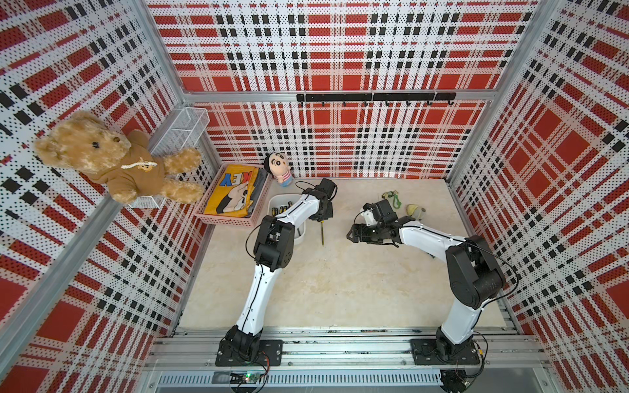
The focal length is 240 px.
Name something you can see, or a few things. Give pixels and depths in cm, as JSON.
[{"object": "black yellow file tool", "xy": [321, 227], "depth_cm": 104.7}, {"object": "white plastic storage box", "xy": [276, 200], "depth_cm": 107.9}, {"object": "pink perforated basket", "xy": [230, 194], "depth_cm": 108.6}, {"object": "brown teddy bear", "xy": [131, 168], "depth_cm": 56.0}, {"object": "cartoon boy doll", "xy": [276, 163], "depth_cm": 110.3}, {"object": "yellow printed cloth bag", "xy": [234, 191], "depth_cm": 109.1}]
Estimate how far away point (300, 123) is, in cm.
104.3
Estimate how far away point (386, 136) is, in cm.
110.5
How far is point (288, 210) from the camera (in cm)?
70.1
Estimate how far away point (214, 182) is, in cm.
113.4
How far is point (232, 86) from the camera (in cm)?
90.3
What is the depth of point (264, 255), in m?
0.646
